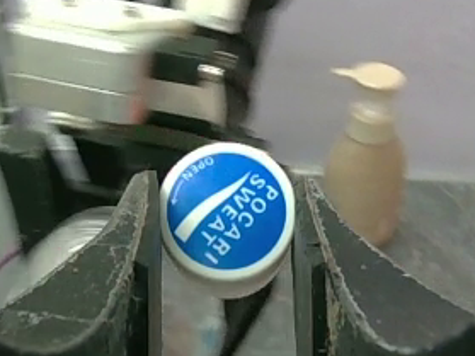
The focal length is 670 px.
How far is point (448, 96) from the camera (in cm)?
84.8
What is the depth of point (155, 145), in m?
0.238
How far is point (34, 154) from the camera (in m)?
0.236
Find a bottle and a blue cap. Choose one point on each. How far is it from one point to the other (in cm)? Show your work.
Bottle: at (365, 169), depth ≈ 66.7 cm
Blue cap: at (228, 196), depth ≈ 13.4 cm
Gap in the image plane ≈ 13.1 cm
Depth gap = 66.7 - 13.4 = 53.3 cm
Distance = sqrt(gap in the image plane^2 + depth gap^2) = sqrt(13.1^2 + 53.3^2) = 54.9 cm
